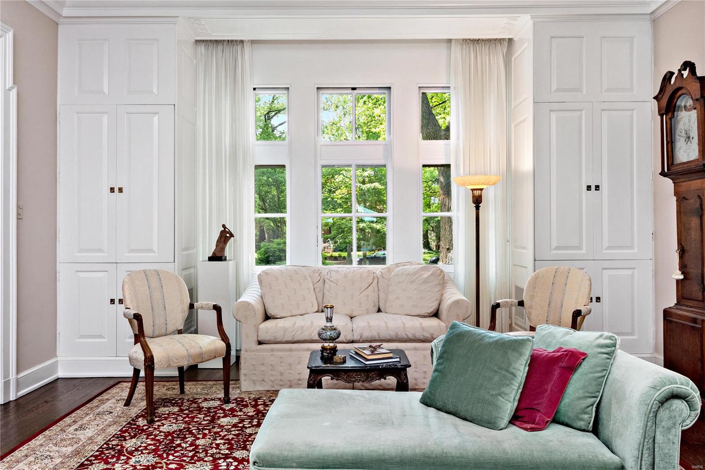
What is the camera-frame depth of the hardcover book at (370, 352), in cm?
347.2
